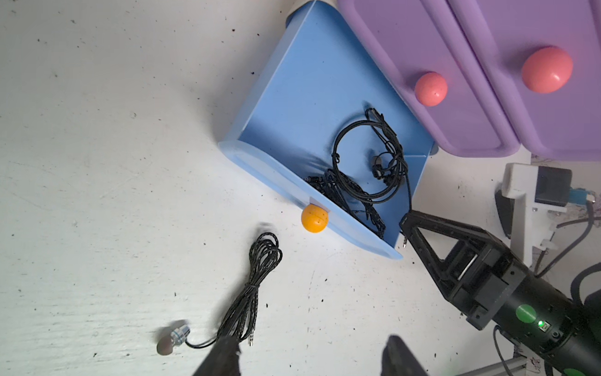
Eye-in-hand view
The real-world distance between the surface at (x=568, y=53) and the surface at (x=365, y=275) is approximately 27.3 centimetres.
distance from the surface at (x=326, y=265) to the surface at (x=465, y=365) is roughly 36.3 centimetres
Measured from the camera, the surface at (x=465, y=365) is 51.4 centimetres away.
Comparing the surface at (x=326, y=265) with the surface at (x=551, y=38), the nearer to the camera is the surface at (x=551, y=38).
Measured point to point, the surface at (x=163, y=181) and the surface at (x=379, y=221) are 20.5 centimetres apart.
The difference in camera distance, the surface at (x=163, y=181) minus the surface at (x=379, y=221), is -8.2 centimetres.
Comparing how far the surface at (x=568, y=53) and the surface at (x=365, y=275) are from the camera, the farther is the surface at (x=365, y=275).
